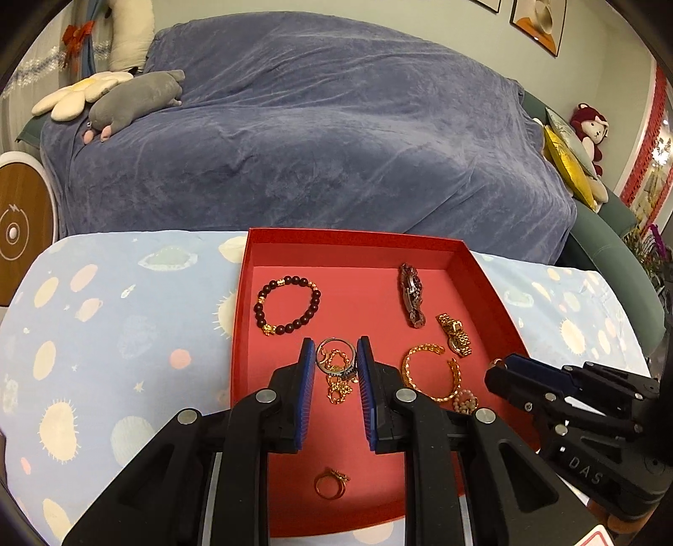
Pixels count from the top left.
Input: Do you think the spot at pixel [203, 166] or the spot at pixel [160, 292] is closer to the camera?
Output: The spot at pixel [160, 292].
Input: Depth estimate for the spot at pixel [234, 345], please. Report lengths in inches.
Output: Its depth is about 6.1 inches.
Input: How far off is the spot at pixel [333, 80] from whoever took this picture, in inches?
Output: 30.9 inches, roughly.
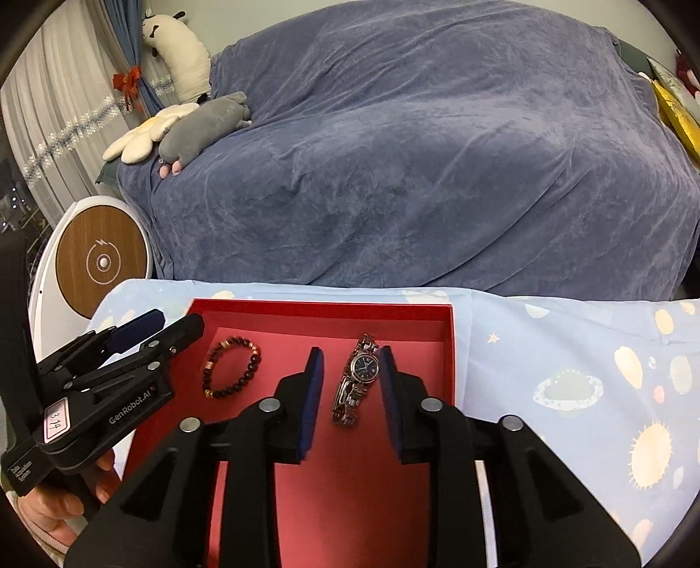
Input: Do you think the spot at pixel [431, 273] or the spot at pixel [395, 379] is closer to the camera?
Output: The spot at pixel [395, 379].
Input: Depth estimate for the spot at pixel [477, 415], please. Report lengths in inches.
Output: Its depth is about 6.3 inches.
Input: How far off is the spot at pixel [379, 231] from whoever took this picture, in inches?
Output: 26.2 inches, roughly.
